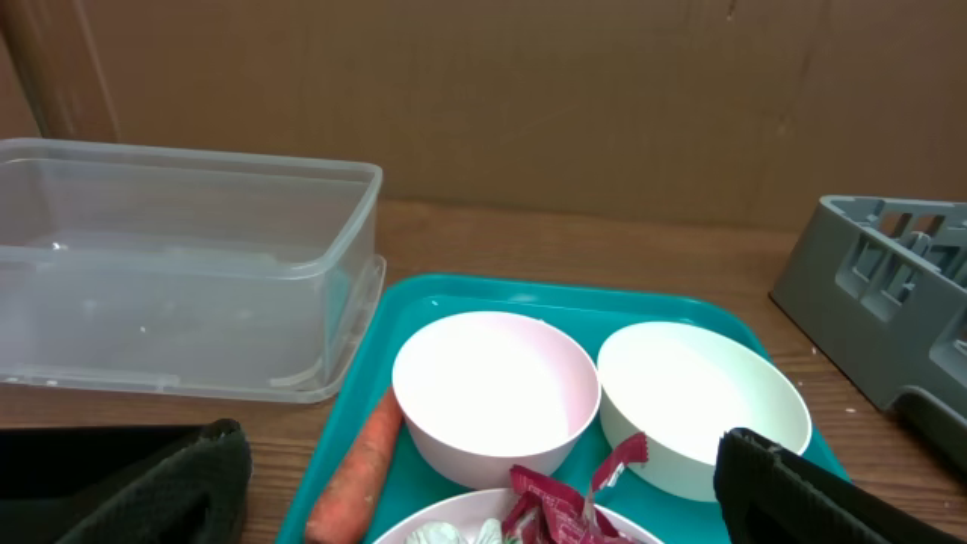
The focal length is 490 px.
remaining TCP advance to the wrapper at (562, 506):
3.3 in.
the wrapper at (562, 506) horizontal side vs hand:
Right.
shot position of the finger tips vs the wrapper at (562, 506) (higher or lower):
Higher.
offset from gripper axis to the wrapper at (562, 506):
1.4 in to the right and 4.8 in down.
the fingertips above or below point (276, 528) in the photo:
Above.
